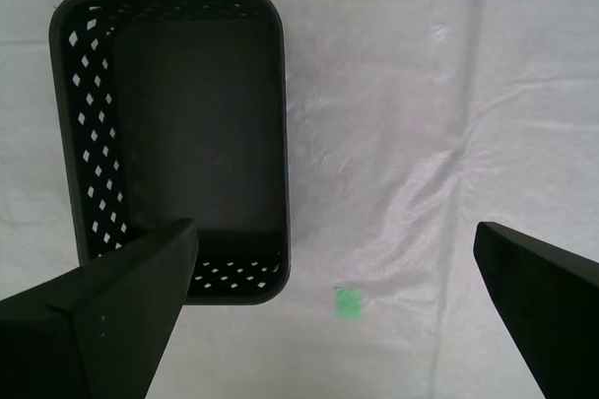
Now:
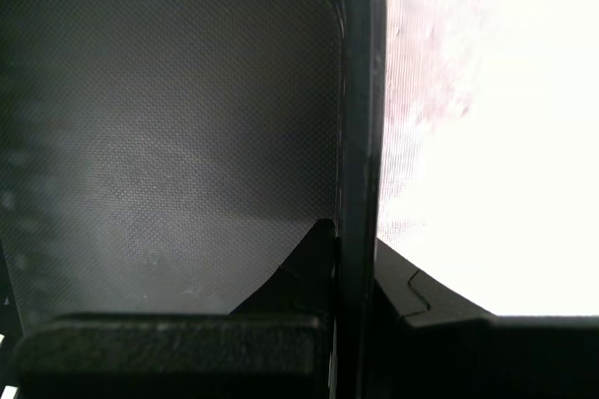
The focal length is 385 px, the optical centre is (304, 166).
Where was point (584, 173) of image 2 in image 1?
[432, 78]
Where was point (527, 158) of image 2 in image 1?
[397, 69]
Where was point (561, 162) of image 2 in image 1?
[417, 71]
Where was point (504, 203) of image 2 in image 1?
[385, 97]
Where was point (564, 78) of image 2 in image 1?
[415, 20]
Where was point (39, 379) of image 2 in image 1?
on the gripper
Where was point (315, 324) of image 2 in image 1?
on the gripper
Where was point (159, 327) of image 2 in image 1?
on the gripper
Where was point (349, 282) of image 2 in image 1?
on the gripper
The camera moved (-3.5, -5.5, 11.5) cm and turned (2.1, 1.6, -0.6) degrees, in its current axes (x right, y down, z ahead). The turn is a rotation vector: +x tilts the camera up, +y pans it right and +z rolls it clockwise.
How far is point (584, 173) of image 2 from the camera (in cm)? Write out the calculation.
Same point in image 1: (432, 78)
Lens distortion: small
Without the rotation = (432, 78) rotated by (-2.1, -1.6, 0.6) degrees = (420, 95)
Disparity in x = 420 - 584 = -164 px
Pixels from centre = 420 - 304 = 116 px
Depth = (focal length * move right - pixels from centre * move ahead) / disparity = (385 * (-3.5) - 116 * 11.5) / (-164) = (-1347.5 - 1334) / (-164) = -2681.5 / (-164) = 16.4 cm
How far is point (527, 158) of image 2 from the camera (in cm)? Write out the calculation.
Same point in image 1: (397, 69)
Lens distortion: small
Without the rotation = (397, 69) rotated by (-2.1, -1.6, 0.6) degrees = (386, 85)
Disparity in x = 386 - 527 = -141 px
Pixels from centre = 386 - 304 = 82 px
Depth = (focal length * move right - pixels from centre * move ahead) / disparity = (385 * (-3.5) - 82 * 11.5) / (-141) = (-1347.5 - 943) / (-141) = -2290.5 / (-141) = 16.2 cm
